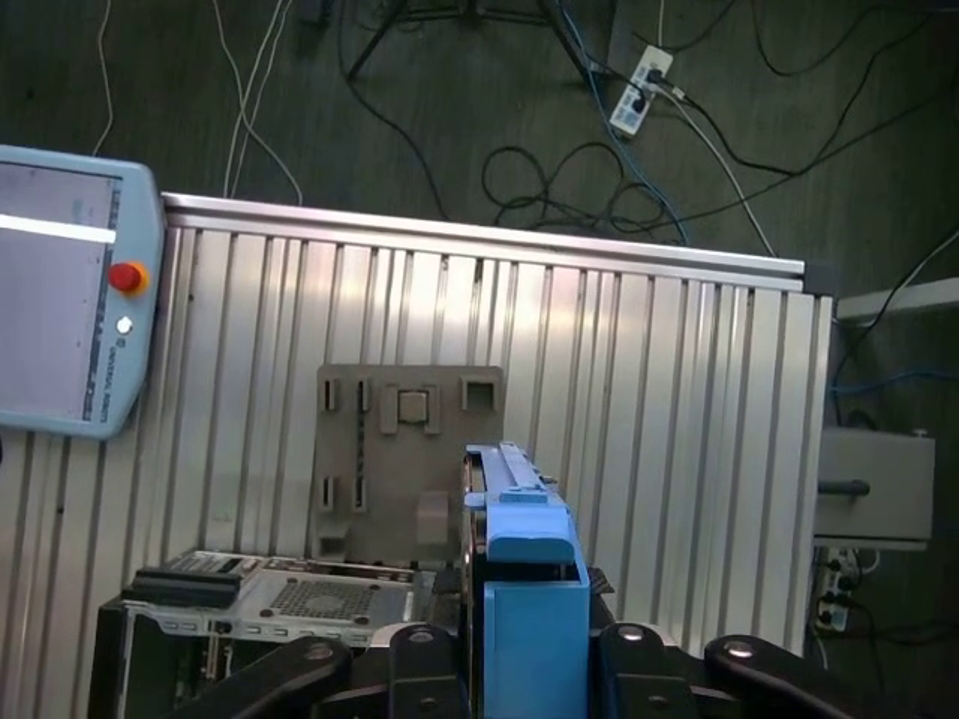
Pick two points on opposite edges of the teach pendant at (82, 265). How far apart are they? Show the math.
True size ≈ 29.8 cm
Opposite edges: (82, 156), (82, 436)
Size in pixels = 436 − 156 = 280 px
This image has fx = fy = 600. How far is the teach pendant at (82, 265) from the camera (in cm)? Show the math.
Distance = focal length × true size ÷ size in pixels = 600 × 29.8 ÷ 280 = 63.9 cm
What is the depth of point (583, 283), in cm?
68.5
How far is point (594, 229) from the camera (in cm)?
153.5
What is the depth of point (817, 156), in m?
1.568
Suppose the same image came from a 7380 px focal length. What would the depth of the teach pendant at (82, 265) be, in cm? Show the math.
Distance = focal length × true size ÷ size in pixels = 7380 × 29.8 ÷ 280 = 785.4 cm
